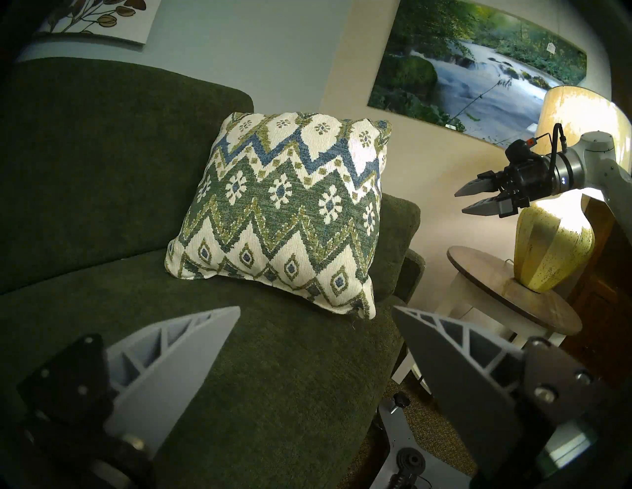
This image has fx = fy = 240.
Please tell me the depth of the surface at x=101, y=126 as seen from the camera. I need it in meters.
0.381

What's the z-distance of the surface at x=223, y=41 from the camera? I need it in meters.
0.853

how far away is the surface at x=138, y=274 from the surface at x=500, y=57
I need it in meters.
1.820

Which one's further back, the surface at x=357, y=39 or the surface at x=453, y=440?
surface at x=357, y=39

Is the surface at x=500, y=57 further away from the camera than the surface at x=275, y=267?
yes

